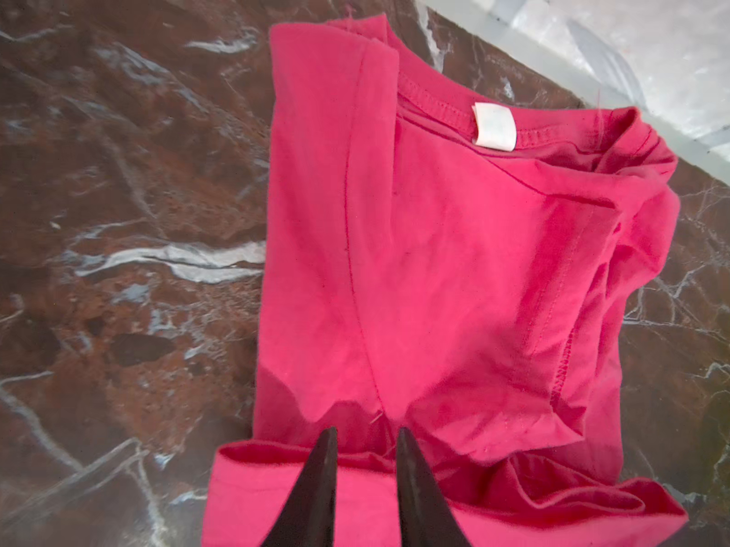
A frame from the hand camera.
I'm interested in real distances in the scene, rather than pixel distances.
The distance of the spot at (x=35, y=299) from the spot at (x=434, y=169) is about 8.2 inches.
The distance of the spot at (x=613, y=521) from the spot at (x=706, y=112) is about 11.2 inches.
The distance of the spot at (x=279, y=243) from the spot at (x=690, y=431) is about 11.8 inches.
The nearer to the camera, of the spot at (x=279, y=243) and the spot at (x=690, y=431), is the spot at (x=279, y=243).
Looking through the camera, the spot at (x=35, y=299) is about 5.6 inches away.
